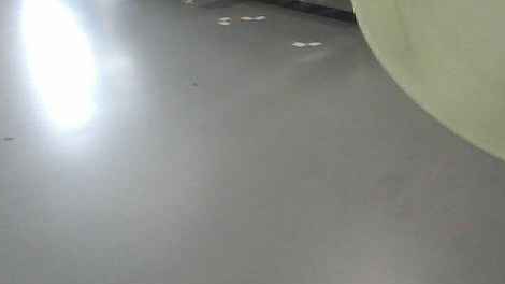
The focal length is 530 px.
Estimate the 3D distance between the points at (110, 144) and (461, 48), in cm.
182.8
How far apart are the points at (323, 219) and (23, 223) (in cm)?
84.6
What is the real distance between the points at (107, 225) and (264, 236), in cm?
44.6
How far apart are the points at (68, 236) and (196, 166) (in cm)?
44.7
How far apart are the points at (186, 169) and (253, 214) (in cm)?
34.4
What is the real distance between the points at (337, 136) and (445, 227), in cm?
60.5
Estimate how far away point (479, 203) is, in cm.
154.1
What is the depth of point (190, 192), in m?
1.612
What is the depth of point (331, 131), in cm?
196.5
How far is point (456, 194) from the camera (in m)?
1.572
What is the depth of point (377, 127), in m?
1.970
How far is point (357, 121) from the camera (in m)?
2.071
